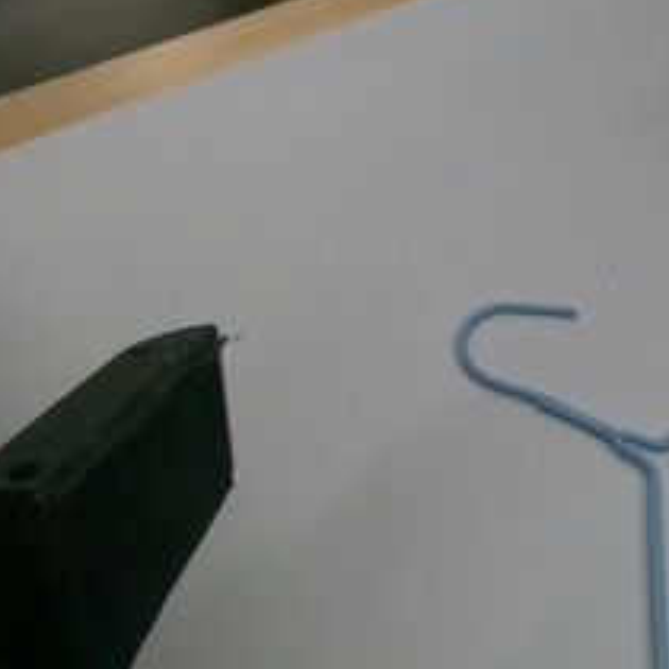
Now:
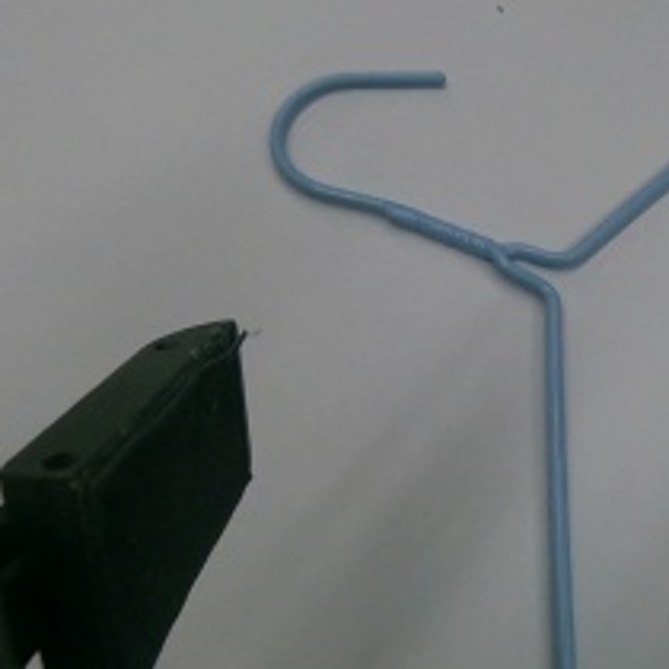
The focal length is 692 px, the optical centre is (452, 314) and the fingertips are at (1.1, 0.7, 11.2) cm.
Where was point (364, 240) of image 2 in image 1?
[518, 419]
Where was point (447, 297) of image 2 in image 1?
[575, 466]
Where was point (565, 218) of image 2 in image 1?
[662, 415]
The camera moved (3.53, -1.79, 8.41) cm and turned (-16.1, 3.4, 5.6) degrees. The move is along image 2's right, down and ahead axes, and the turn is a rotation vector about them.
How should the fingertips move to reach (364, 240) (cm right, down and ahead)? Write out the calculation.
Same point in image 1: (518, 419)
Lens distortion: small
With the camera's turn undone = (518, 419) rotated by (16.1, -3.4, -5.6) degrees = (477, 219)
Parallax in x = 477 - 364 = 113 px
Pixels from centre = 477 - 452 = 25 px
Depth = (focal length * move right - pixels from centre * move ahead) / parallax = (692 * 3.53 - 25 * 8.41) / 113 = (2442.76 - 210.25) / 113 = 2232.51 / 113 = 19.8 cm
Right of the camera = (x - centre x) * depth / focal length = (364 - 452) * 19.8 / 692 = -2.5 cm
Down from the camera = (y - centre y) * depth / focal length = (240 - 314) * 19.8 / 692 = -2.1 cm
Offset = (right, down, depth) - fingertips = (-2.5, -2.1, 19.8) - (1.1, 0.7, 11.2) = (-3.6, -2.8, 8.6) cm
Would closing now pinch that exact spot? no
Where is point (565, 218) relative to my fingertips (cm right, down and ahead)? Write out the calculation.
Same point in image 1: (662, 415)
Lens distortion: small
With the camera's turn undone = (662, 415) rotated by (16.1, -3.4, -5.6) degrees = (617, 201)
Parallax in x = 617 - 565 = 52 px
Pixels from centre = 617 - 452 = 165 px
Depth = (focal length * move right - pixels from centre * move ahead) / parallax = (692 * 3.53 - 165 * 8.41) / 52 = (2442.76 - 1387.65) / 52 = 1055.11 / 52 = 20.3 cm
Right of the camera = (x - centre x) * depth / focal length = (565 - 452) * 20.3 / 692 = 3.3 cm
Down from the camera = (y - centre y) * depth / focal length = (218 - 314) * 20.3 / 692 = -2.8 cm
Offset = (right, down, depth) - fingertips = (3.3, -2.8, 20.3) - (1.1, 0.7, 11.2) = (2.2, -3.5, 9.1) cm
Would closing now pinch that exact spot? no
